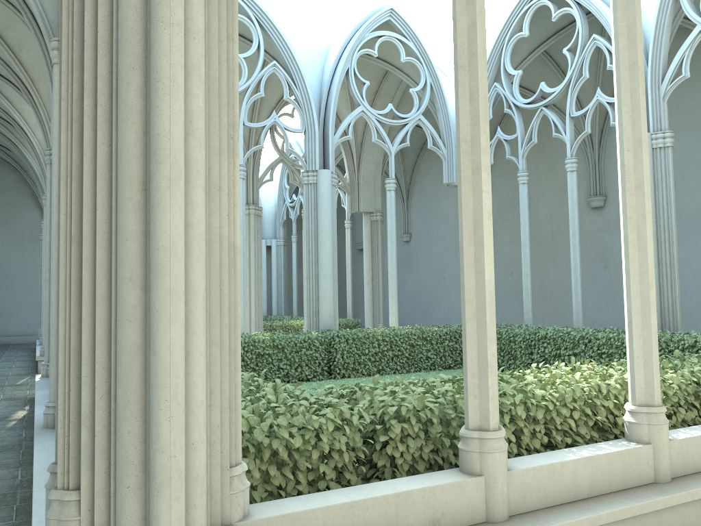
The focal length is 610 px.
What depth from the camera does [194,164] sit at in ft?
7.73

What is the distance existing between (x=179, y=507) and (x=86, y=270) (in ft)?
3.05

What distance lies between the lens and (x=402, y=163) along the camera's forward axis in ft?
76.0

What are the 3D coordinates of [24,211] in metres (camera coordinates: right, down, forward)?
(-13.45, -2.11, 25.08)

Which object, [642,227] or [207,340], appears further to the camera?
[642,227]

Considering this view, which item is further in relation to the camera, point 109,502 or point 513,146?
point 513,146

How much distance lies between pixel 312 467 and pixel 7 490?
3171 mm

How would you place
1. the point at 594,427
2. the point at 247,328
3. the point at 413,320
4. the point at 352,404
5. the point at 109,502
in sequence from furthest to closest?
the point at 413,320 > the point at 247,328 > the point at 594,427 > the point at 352,404 > the point at 109,502

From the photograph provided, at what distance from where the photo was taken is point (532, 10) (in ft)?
40.4

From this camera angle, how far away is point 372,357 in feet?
36.9

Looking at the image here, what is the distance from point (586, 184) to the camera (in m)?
16.3

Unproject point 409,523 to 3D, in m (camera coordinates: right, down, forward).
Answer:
(0.28, 1.22, 2.85)

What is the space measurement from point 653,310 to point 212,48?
297 cm

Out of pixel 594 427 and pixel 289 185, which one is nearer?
pixel 594 427

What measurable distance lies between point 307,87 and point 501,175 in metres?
9.21

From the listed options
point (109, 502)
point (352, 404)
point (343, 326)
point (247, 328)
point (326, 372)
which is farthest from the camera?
point (343, 326)

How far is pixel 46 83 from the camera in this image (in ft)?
44.8

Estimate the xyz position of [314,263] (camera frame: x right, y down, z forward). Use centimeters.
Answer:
(-71, 1, 1194)

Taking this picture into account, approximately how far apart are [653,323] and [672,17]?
802cm

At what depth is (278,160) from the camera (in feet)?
55.1

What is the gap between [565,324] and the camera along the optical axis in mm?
16829

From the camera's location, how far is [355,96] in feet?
41.4

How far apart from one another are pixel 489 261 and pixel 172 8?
75.0 inches
